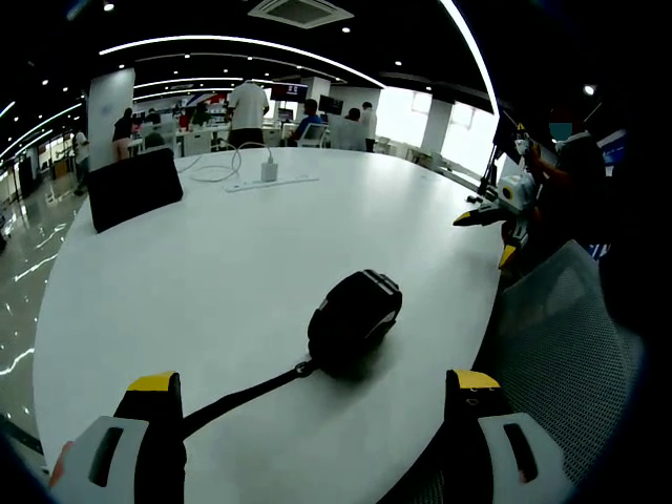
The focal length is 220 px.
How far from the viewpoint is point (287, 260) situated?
0.32 m

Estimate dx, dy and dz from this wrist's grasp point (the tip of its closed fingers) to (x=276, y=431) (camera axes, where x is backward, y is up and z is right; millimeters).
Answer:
(-24, -73, -41)

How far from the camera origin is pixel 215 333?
0.20m

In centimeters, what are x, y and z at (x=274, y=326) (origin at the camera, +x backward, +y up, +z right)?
(-22.5, -6.4, -5.1)

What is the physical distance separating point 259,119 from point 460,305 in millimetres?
2813

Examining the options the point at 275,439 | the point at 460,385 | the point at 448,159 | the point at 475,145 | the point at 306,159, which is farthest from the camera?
the point at 448,159

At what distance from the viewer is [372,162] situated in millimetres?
1204

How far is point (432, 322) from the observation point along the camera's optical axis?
0.26 m

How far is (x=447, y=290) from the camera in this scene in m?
0.32

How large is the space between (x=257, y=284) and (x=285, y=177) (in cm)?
46.4

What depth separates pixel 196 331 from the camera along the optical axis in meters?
0.20

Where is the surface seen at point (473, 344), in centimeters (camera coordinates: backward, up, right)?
(-23.6, -10.7, 19.9)

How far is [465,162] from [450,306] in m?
5.41

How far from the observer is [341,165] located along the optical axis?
93.9 cm

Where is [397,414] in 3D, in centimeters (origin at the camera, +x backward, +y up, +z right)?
(-16.3, -13.6, 6.7)

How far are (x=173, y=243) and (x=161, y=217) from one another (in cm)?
11.5

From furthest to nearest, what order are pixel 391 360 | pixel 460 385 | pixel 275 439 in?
pixel 391 360
pixel 275 439
pixel 460 385

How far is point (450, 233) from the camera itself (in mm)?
528

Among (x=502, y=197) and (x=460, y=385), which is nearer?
(x=460, y=385)

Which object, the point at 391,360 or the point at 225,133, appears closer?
the point at 391,360

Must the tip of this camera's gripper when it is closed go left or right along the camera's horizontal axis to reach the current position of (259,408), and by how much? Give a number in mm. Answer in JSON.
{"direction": "left", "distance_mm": 56}

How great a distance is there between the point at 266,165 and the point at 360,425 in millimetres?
595

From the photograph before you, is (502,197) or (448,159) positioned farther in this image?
(448,159)

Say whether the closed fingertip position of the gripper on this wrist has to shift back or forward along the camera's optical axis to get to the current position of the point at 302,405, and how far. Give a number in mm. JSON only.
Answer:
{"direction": "forward", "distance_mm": 46}

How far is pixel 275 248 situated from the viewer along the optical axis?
335mm

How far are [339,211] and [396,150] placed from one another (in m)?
5.59

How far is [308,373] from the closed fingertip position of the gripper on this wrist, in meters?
0.08
